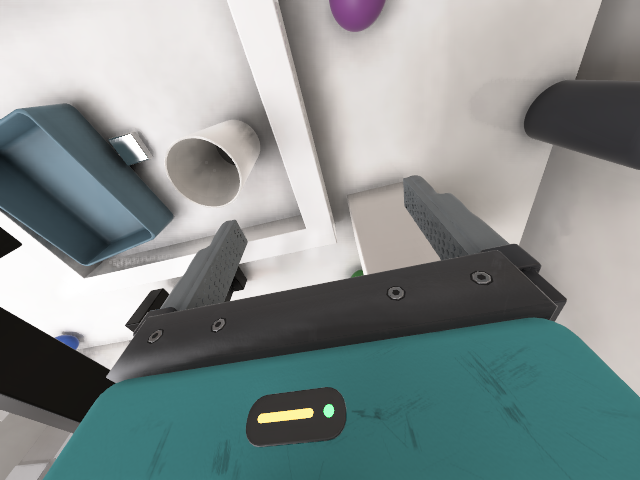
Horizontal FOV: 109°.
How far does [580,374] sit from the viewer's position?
37 millimetres

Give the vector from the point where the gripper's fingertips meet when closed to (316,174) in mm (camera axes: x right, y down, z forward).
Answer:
(-4, -66, 140)

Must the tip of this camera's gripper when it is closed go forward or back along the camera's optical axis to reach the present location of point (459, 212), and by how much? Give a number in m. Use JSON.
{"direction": "back", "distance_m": 0.054}

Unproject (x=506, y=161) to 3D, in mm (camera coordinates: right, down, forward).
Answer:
(285, -120, 347)

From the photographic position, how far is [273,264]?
0.462 m

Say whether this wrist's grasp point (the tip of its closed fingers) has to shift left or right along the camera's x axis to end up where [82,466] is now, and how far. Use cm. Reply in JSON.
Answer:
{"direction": "left", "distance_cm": 4.6}

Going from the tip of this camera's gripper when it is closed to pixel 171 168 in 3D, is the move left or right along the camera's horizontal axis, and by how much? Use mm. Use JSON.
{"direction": "left", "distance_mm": 142}

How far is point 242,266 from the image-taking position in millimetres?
464

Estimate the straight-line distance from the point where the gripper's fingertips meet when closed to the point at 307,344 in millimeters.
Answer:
107

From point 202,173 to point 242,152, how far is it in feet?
0.221

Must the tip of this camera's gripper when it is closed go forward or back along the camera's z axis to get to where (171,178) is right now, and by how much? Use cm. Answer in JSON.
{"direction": "forward", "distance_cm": 6.6}

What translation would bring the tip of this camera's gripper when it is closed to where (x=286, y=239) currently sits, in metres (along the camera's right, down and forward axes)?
(-0.051, 0.018, 0.200)

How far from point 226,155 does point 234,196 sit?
0.112 metres

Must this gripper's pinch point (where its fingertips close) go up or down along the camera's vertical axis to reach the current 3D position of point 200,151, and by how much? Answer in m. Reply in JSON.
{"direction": "up", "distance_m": 0.086}

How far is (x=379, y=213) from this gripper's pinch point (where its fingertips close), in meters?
0.175

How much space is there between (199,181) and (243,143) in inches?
2.59

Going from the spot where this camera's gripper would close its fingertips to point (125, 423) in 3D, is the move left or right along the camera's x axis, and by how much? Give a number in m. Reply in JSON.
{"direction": "left", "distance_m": 0.041}

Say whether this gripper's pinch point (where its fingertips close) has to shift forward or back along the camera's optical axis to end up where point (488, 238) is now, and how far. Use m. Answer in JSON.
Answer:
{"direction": "back", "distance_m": 0.070}

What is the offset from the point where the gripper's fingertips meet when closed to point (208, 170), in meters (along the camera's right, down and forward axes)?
(-0.135, -0.066, 0.125)

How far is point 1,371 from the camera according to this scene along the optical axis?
0.153m
